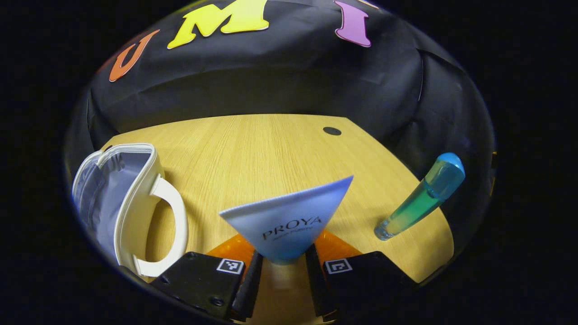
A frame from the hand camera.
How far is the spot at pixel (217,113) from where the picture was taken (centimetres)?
Approximately 38.7 cm

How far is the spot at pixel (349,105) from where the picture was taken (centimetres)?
Approximately 42.7 cm

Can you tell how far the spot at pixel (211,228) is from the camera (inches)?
Approximately 5.4 in

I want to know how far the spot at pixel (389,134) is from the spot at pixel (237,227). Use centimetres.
Approximately 69.4 cm

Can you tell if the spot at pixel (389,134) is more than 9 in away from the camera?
Yes

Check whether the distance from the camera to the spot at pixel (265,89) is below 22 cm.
No

